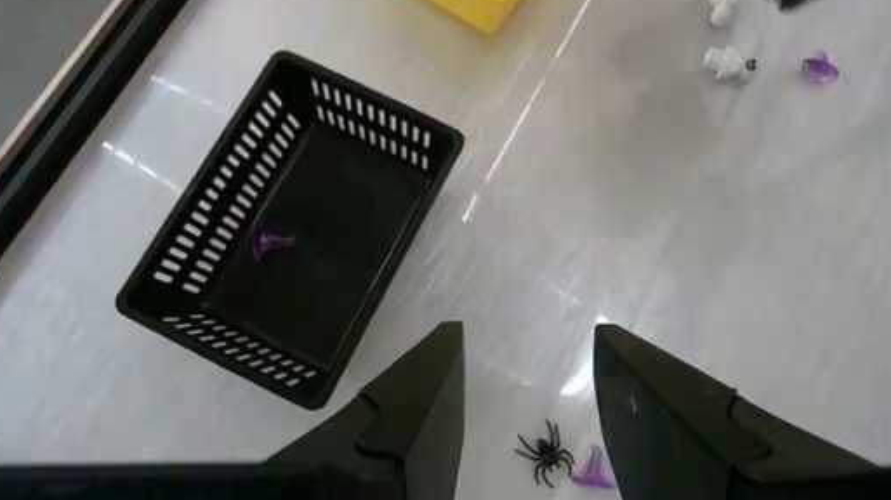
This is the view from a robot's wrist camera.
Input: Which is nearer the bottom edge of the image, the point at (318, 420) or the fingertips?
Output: the point at (318, 420)
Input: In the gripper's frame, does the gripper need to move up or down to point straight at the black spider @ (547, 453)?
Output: down
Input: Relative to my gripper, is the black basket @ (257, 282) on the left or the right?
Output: left
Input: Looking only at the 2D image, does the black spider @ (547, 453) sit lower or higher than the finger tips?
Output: lower
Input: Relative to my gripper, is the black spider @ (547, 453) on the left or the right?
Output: right
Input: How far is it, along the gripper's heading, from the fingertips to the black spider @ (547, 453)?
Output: ~15.5 centimetres
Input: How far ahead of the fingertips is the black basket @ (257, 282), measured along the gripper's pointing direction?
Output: ~19.6 centimetres
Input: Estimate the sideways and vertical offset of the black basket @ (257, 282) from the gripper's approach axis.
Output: left: 13.7 centimetres, down: 7.0 centimetres
